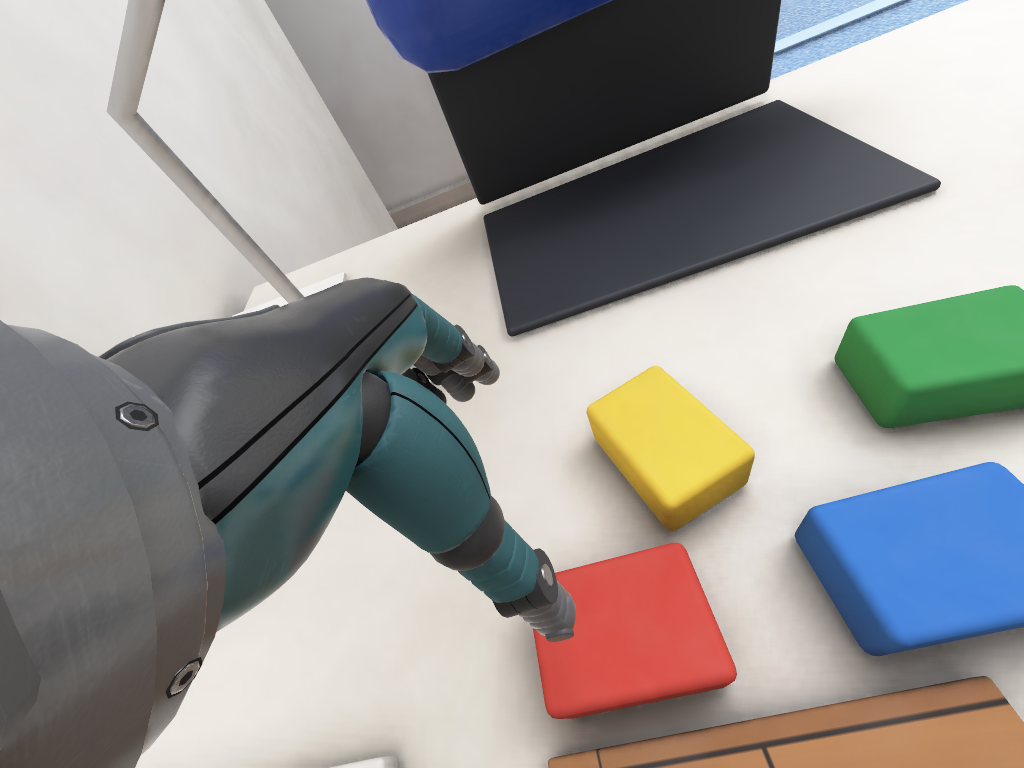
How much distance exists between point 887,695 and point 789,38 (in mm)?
1483

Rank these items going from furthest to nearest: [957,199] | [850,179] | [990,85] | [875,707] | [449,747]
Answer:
[990,85] > [850,179] > [957,199] > [449,747] > [875,707]

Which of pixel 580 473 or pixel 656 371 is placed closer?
pixel 656 371

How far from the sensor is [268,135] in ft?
3.521

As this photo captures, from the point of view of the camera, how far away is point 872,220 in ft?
1.338

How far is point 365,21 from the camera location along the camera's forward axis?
1803mm

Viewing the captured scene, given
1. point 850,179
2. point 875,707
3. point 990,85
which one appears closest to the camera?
point 875,707

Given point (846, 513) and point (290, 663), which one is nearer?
point (846, 513)

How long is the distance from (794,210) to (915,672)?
16.05 inches

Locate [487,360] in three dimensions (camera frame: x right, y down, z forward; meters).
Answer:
(-0.012, -0.012, 0.201)

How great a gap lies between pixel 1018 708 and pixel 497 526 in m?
0.288

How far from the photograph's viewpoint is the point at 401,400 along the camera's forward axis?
0.291 ft

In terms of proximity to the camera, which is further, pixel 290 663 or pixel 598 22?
pixel 598 22

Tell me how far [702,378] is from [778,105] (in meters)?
0.475

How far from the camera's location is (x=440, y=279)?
0.587m

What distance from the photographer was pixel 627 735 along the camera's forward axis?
0.236m

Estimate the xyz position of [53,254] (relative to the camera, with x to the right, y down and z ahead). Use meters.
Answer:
(-0.559, -0.158, 0.502)

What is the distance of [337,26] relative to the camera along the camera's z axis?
5.910 ft

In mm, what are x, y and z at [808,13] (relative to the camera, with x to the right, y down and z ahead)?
(837, -1046, 1162)

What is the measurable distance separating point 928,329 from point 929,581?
6.64 inches

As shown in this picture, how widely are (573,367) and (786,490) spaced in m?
0.202

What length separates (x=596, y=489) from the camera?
0.329 meters

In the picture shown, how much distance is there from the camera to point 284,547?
6.2 cm
